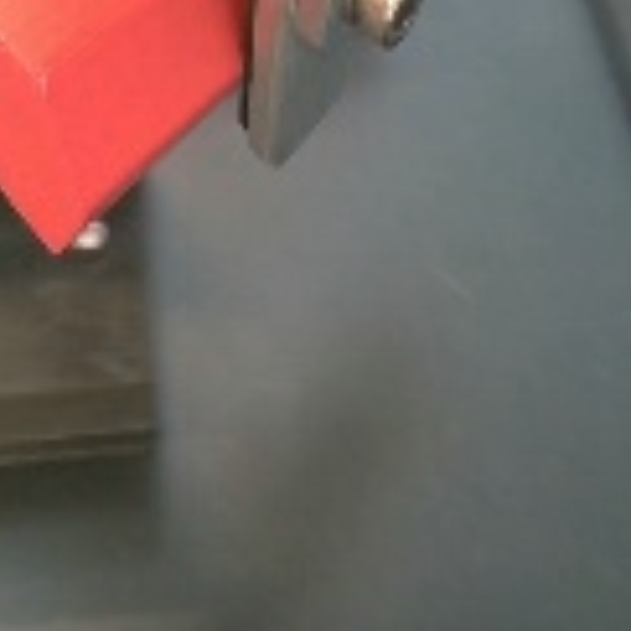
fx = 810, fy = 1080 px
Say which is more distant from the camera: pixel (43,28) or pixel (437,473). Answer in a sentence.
The farther one is pixel (437,473).
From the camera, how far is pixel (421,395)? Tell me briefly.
About 30 cm from the camera.
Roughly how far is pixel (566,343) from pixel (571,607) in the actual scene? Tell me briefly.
About 7 cm.
